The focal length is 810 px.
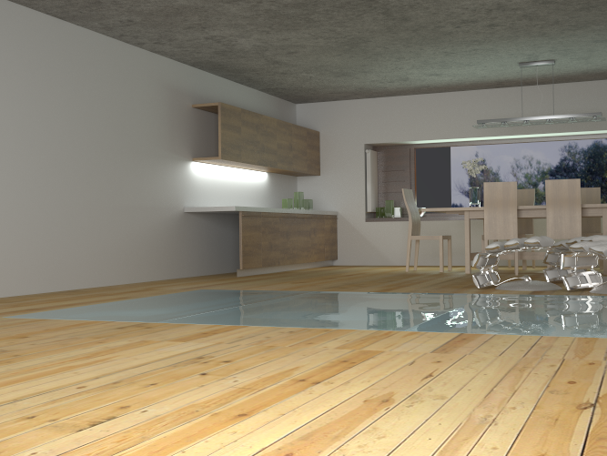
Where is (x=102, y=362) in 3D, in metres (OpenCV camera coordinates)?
(-0.78, 0.52, 3.15)

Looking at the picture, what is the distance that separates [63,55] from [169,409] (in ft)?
18.8

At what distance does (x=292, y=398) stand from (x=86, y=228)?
559cm

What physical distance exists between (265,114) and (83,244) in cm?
435

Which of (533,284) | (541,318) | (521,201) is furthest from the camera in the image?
(521,201)

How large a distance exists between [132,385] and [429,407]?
3.28 feet

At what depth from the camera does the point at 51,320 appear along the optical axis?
15.5 feet

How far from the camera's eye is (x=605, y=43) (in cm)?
845

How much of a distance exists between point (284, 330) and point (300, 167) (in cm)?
746

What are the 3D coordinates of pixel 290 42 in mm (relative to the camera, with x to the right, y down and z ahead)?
(-130, -1906, 8274)

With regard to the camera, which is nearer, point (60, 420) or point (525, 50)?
point (60, 420)

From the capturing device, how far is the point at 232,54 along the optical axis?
28.8 feet

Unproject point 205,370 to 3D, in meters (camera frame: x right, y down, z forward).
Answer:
(-0.35, 0.52, 2.92)

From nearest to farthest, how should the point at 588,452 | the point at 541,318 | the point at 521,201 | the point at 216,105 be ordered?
the point at 588,452
the point at 541,318
the point at 216,105
the point at 521,201

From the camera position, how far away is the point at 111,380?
2.75m

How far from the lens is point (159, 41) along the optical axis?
26.8 feet

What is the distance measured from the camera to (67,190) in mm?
7363

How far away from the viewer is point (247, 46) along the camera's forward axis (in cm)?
846

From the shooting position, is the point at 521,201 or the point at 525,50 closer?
the point at 525,50

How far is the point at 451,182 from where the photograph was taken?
11.8 metres

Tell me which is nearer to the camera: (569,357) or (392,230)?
(569,357)

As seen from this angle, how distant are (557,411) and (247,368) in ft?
3.91

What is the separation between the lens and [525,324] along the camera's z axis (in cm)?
418
